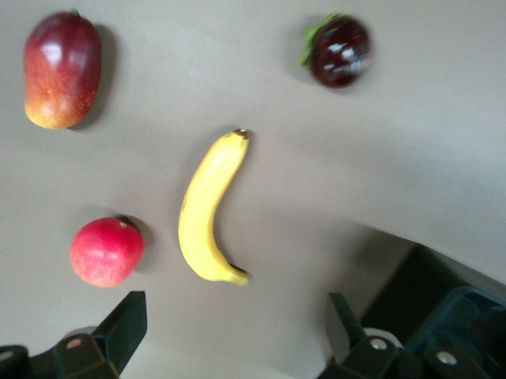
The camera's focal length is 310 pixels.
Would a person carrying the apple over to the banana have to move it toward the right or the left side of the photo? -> right
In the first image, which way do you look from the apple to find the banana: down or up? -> up
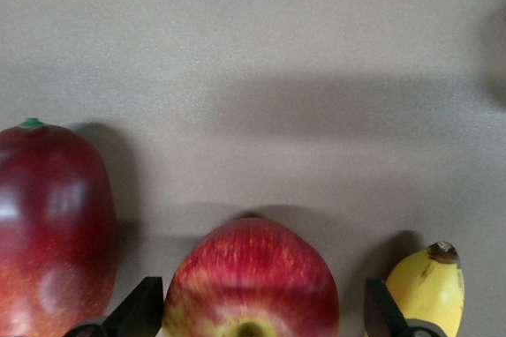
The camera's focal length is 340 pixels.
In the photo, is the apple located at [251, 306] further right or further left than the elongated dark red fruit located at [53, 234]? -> right
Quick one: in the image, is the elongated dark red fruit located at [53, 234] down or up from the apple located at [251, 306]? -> up
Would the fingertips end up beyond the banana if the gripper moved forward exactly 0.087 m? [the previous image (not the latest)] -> no
